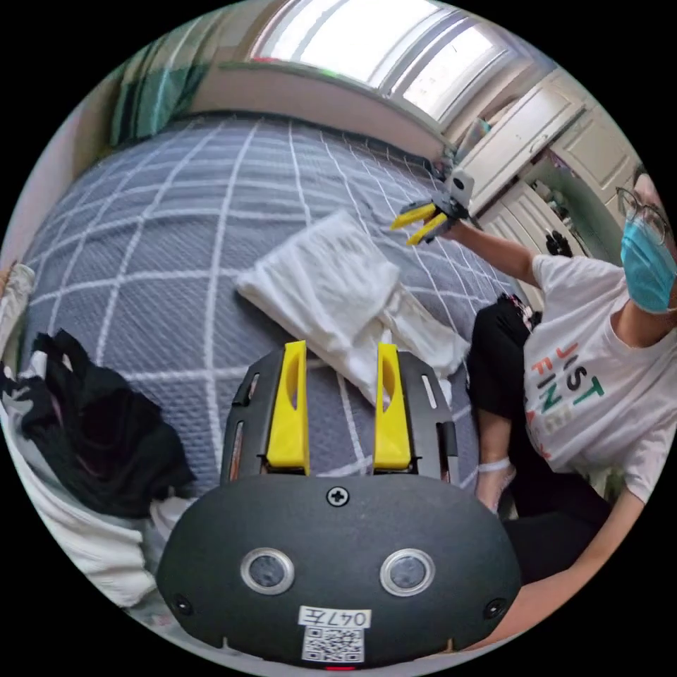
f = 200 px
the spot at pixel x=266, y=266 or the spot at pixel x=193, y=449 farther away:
the spot at pixel x=266, y=266
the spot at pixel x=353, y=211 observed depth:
54.3 cm
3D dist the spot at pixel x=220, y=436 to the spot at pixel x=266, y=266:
28.2 cm
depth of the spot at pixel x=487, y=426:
42.4 cm
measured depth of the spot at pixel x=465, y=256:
82.9 cm
